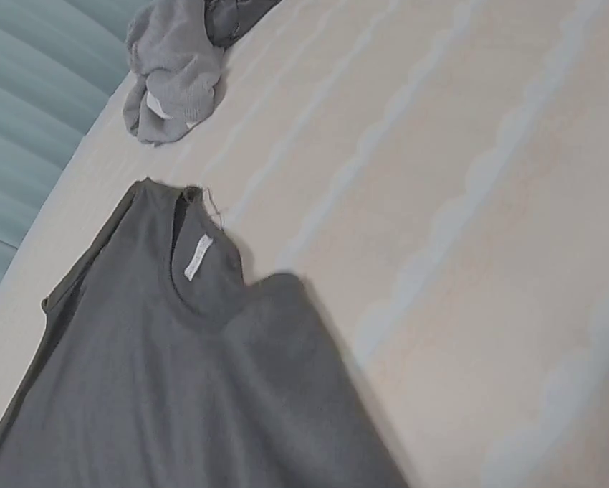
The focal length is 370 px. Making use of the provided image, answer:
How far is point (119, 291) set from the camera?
31.5 centimetres

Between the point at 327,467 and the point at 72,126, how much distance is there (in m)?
1.701

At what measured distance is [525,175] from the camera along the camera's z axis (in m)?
0.160

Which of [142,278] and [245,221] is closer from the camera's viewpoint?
[245,221]

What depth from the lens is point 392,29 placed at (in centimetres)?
28.0

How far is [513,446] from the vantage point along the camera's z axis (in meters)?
0.108

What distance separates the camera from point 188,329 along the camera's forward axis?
9.09 inches

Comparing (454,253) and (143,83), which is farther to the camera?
(143,83)

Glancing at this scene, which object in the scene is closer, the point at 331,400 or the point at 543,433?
the point at 543,433

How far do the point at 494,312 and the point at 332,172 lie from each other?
13.0cm

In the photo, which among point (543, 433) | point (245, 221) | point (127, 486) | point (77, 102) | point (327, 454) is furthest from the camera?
point (77, 102)

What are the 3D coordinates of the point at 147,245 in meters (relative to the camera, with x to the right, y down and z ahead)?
(-0.140, -0.003, 0.321)

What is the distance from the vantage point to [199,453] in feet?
0.557

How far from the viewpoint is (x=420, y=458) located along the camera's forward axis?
12.2 cm

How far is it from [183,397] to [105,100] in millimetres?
1610

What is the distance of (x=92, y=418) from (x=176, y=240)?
6.51 inches

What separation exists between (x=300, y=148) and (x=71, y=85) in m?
1.539

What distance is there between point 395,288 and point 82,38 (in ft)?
5.558

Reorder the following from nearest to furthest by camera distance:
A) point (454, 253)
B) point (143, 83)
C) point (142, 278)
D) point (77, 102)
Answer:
point (454, 253)
point (142, 278)
point (143, 83)
point (77, 102)

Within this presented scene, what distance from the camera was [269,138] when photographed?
30.2 cm

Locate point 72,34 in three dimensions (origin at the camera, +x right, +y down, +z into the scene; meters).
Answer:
(-0.855, -0.911, 1.275)

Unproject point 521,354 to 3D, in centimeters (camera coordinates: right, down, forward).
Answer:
(7.8, 3.4, 12.4)

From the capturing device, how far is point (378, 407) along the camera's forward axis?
0.466 feet
